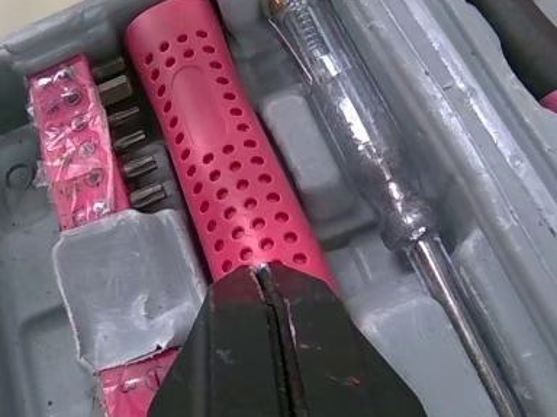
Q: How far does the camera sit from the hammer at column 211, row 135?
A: Around 0.121 m.
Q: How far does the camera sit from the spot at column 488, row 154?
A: Around 0.113 m.
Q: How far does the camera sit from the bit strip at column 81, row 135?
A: Around 0.126 m.
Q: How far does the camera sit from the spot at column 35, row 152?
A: Around 0.139 m.
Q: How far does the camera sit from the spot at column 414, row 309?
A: Around 0.105 m.
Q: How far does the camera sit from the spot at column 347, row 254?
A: Around 0.118 m.
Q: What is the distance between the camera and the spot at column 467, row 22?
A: About 0.125 m.
